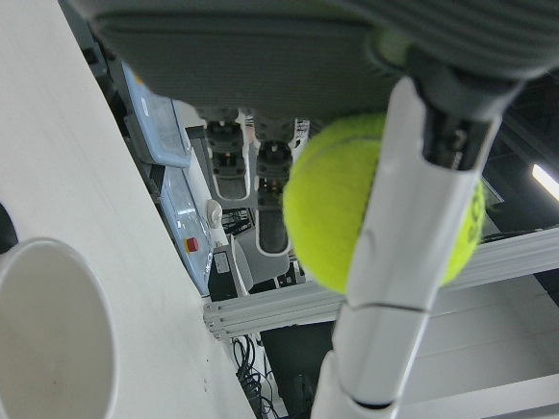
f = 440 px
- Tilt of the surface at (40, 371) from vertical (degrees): 10
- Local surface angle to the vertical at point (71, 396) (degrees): 11
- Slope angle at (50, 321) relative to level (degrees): 90
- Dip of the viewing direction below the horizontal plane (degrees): 4
